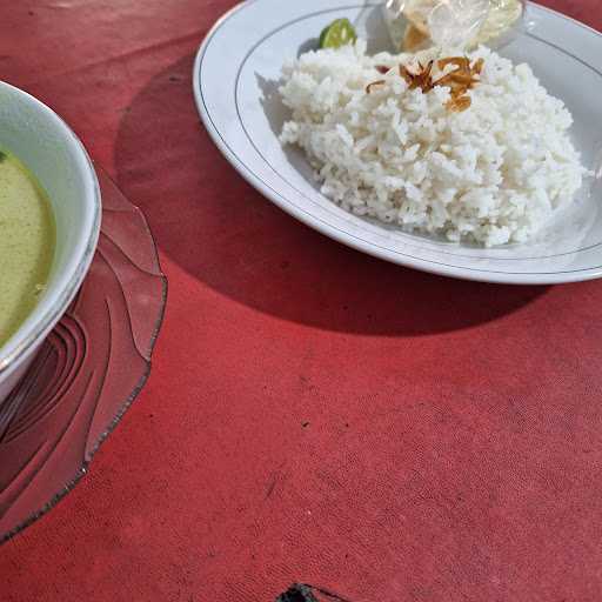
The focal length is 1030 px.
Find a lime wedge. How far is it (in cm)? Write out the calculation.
Location: (338, 34)
Endpoints: (320, 41), (353, 28)
Span in the image = sqrt((353 - 320)^2 + (41 - 28)^2) = 35 px
Real span ≈ 2.0 cm
Distance = focal length * real span / span in the image = 1030 * 2.0 / 35 = 58.9 cm
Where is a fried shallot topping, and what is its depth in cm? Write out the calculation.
Location: (447, 80)
Endpoints: (369, 84), (479, 80)
Span in the image = sqrt((479 - 369)^2 + (84 - 80)^2) = 110 px
Real span ≈ 5.3 cm
Distance = focal length * real span / span in the image = 1030 * 5.3 / 110 = 49.6 cm
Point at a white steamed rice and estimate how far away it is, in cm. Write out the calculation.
Location: (433, 146)
Endpoints: (285, 104), (581, 184)
Span in the image = sqrt((581 - 285)^2 + (184 - 104)^2) = 307 px
Real span ≈ 14.7 cm
Distance = focal length * real span / span in the image = 1030 * 14.7 / 307 = 49.3 cm
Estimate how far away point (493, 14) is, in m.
0.59
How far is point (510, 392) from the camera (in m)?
0.44
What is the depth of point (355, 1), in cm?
60.1
